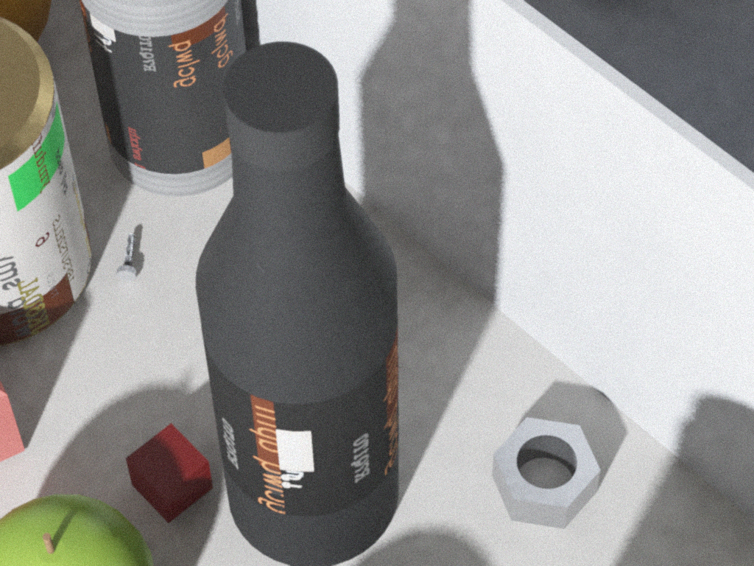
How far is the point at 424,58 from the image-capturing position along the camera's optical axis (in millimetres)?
722

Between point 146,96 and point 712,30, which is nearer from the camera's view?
point 146,96

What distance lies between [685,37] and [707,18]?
1.4cm

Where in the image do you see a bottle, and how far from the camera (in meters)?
(300,322), 0.621 meters

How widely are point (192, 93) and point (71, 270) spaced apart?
3.04 inches

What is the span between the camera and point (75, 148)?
843mm

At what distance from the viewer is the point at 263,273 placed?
2.007 ft

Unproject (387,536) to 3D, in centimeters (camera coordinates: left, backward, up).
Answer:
(-0.4, -75.3, -8.8)

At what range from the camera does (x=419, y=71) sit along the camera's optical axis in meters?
0.73

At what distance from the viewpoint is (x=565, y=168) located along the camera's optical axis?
69.7 cm

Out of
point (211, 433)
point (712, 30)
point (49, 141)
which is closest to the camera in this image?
point (49, 141)

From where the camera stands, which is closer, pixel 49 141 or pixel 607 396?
pixel 49 141

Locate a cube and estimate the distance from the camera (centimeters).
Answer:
(169,472), 74.5 centimeters

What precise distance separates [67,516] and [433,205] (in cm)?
18.1

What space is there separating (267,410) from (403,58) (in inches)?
5.64

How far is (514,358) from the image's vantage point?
2.594 ft

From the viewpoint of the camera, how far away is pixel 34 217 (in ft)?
2.43

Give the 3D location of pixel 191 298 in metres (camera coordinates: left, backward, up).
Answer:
(0.069, -0.806, -0.006)

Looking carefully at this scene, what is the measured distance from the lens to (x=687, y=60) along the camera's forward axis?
859 mm
